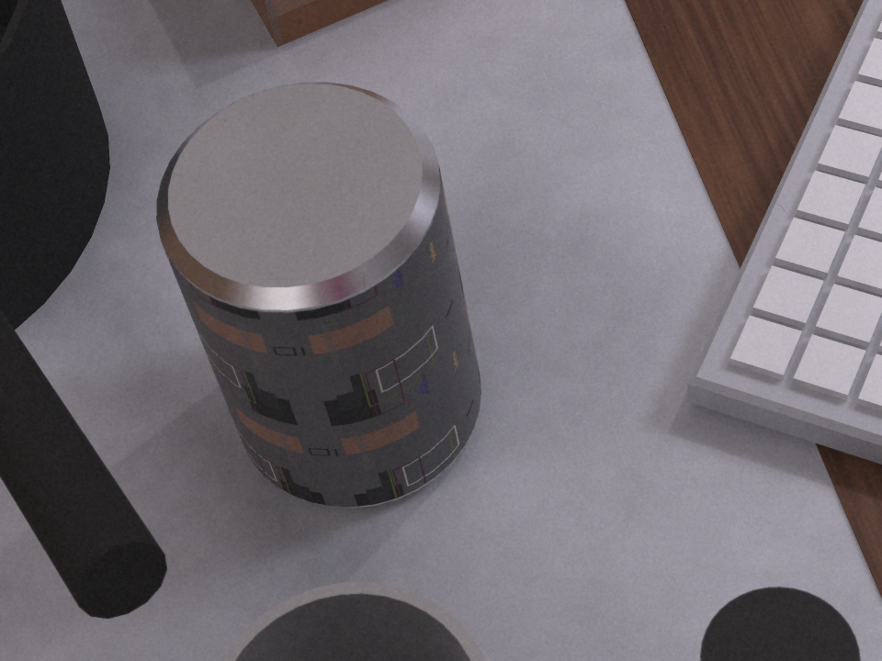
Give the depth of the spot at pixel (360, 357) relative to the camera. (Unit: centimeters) 50.4
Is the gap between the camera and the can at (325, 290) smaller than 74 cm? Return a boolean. true
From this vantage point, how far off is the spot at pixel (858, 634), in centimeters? 53.0
